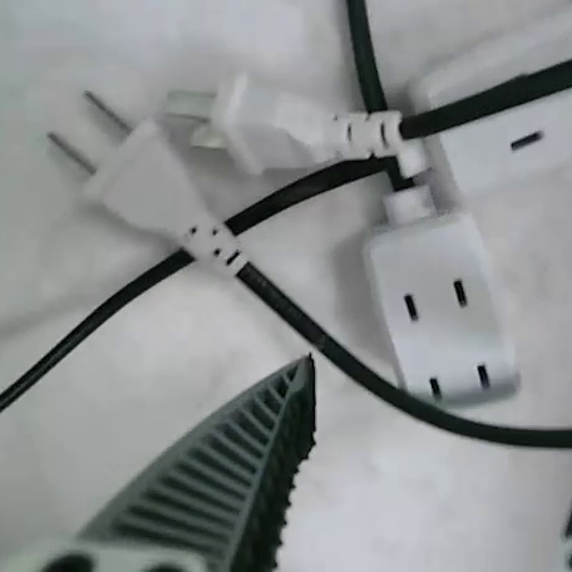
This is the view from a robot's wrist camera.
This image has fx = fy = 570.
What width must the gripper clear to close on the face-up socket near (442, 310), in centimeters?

approximately 2.5 centimeters

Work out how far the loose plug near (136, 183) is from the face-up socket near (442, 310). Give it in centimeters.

approximately 7.1 centimeters

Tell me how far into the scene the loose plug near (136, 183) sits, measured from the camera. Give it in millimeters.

approximately 118 millimeters

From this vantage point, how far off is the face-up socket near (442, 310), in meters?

approximately 0.126 meters

